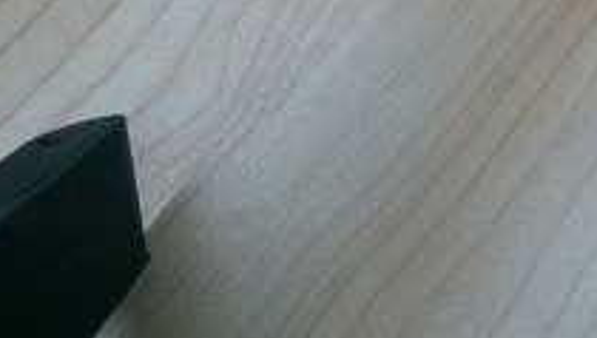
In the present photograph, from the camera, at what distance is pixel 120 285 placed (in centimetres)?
8.6

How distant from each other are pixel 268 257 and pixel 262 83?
1.21 inches

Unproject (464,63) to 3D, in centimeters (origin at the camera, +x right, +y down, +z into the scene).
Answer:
(3.0, -1.9, 10.6)

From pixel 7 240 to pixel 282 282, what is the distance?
4.1 cm

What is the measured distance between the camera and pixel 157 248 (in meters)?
0.102

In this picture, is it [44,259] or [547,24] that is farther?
[547,24]

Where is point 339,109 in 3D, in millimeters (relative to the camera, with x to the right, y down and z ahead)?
(7, -10, 106)

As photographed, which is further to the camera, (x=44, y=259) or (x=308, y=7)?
(x=308, y=7)

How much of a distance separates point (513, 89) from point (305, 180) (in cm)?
3.9

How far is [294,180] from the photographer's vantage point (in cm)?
10.3

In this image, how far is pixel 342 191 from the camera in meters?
0.101

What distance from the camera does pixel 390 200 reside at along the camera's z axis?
0.099 metres

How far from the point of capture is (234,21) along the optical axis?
11.5 centimetres

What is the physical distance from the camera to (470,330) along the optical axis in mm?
90

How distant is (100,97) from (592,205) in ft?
0.280

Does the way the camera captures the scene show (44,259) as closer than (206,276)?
Yes

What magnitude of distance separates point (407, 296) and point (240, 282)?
0.026 metres

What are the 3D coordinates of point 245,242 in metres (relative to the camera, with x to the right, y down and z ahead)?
(-0.008, 0.011, 0.100)

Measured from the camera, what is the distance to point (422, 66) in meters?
0.107

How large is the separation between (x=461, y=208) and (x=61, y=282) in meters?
0.057

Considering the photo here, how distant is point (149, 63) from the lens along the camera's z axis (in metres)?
0.114
